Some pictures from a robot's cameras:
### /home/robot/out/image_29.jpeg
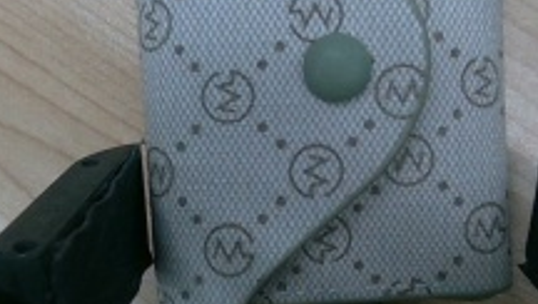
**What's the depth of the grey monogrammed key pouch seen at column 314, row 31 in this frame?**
The camera is 0.08 meters from the grey monogrammed key pouch seen at column 314, row 31.

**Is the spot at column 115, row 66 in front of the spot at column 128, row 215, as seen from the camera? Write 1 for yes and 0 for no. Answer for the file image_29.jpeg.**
0

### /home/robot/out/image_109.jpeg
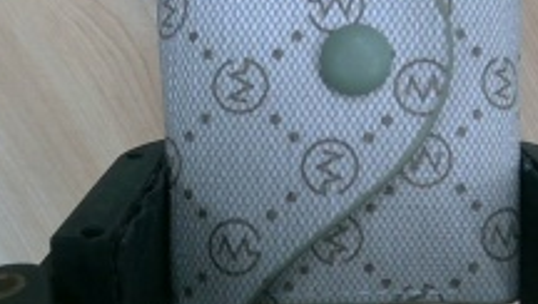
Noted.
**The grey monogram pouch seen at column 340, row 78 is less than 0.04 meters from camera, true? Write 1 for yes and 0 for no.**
0

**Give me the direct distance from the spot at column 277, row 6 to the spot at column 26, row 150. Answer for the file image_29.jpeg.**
Best guess: 0.06 meters.

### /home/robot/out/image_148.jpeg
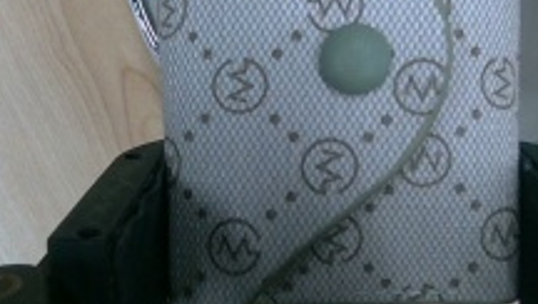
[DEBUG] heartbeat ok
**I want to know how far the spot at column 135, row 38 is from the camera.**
The spot at column 135, row 38 sits about 0.20 meters away.

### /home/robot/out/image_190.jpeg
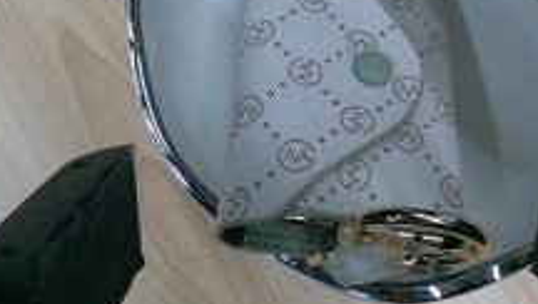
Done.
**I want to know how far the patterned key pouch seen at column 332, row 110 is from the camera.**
Roughly 0.13 meters.

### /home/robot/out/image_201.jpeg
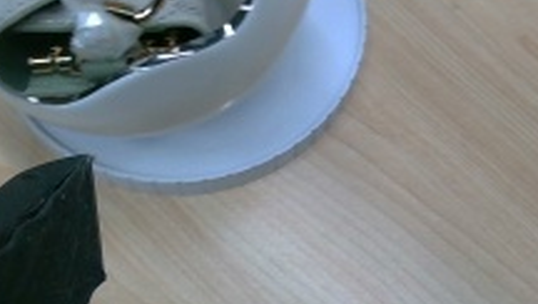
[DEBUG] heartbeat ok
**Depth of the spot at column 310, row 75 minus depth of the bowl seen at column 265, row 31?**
The gap is 0.07 meters.

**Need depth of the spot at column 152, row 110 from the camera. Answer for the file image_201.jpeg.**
Looks like 0.17 meters.

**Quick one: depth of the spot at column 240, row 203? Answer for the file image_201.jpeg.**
Maybe 0.23 meters.

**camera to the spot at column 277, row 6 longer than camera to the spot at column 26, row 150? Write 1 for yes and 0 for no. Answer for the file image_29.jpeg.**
0

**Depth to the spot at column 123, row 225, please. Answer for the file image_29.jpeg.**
0.08 meters, roughly.

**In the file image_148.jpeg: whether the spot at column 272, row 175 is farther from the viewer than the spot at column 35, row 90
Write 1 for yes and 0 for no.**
0

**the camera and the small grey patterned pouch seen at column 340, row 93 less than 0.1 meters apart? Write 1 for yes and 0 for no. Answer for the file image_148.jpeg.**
1

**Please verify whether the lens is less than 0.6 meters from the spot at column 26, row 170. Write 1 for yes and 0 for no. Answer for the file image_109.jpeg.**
1

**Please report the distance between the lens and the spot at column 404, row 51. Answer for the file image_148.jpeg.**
0.08 meters or so.

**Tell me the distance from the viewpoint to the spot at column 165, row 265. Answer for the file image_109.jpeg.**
Approximately 0.09 meters.

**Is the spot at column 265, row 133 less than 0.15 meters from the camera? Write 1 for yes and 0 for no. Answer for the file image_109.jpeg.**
1

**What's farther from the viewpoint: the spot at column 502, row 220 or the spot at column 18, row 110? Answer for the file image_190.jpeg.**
Farther: the spot at column 18, row 110

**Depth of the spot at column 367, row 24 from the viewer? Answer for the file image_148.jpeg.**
Somewhere near 0.08 meters.

